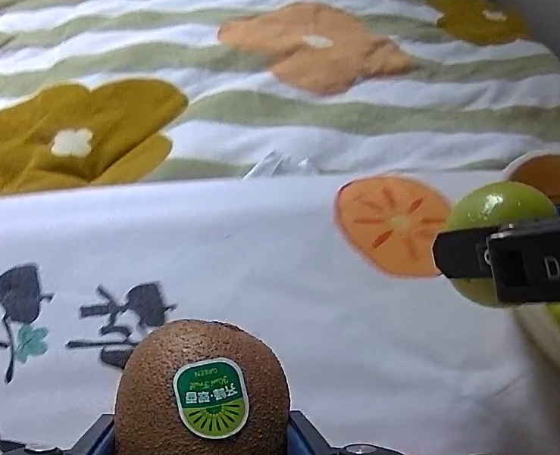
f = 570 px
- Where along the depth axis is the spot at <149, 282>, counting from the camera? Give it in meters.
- Approx. 0.282 meters
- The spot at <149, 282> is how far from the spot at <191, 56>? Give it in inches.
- Approx. 22.3 inches
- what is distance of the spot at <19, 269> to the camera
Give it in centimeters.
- Approx. 27.6 centimeters
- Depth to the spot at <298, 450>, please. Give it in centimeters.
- Approx. 12.0 centimeters
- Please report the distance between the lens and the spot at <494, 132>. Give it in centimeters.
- Approx. 74.5 centimeters
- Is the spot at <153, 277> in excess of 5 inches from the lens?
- Yep
